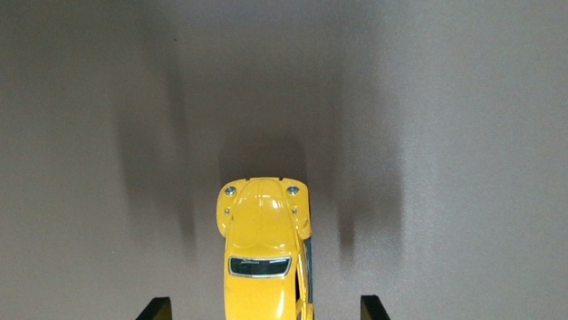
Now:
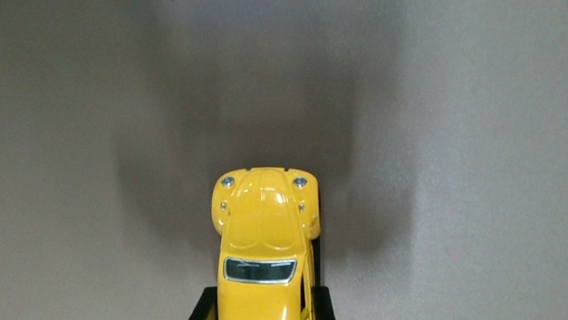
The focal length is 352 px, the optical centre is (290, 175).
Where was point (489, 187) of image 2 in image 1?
[463, 183]
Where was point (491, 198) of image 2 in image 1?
[465, 193]
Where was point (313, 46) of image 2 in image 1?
[301, 50]
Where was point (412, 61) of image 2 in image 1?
[393, 65]
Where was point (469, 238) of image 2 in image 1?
[445, 231]
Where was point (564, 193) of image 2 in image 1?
[532, 189]
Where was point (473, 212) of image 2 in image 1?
[448, 207]
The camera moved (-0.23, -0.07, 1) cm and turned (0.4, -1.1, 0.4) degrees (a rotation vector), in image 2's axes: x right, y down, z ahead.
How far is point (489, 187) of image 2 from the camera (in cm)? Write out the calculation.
In image 1: (463, 183)
Lens distortion: small
Corrected for the turn = (463, 183) rotated by (-0.4, 1.1, -0.4) degrees = (472, 184)
Parallax in x = 472 - 489 = -17 px
Pixels from centre = 472 - 290 = 182 px
Depth = (focal length · move right - pixels from centre · move ahead) / parallax = (352 · (-0.23) - 182 · 1) / (-17) = (-80.96 - 182) / (-17) = -262.96 / (-17) = 15.5 cm
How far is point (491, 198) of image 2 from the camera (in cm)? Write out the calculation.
In image 1: (465, 193)
Lens distortion: small
Corrected for the turn = (465, 193) rotated by (-0.4, 1.1, -0.4) degrees = (474, 194)
Parallax in x = 474 - 491 = -17 px
Pixels from centre = 474 - 290 = 184 px
Depth = (focal length · move right - pixels from centre · move ahead) / parallax = (352 · (-0.23) - 184 · 1) / (-17) = (-80.96 - 184) / (-17) = -264.96 / (-17) = 15.6 cm
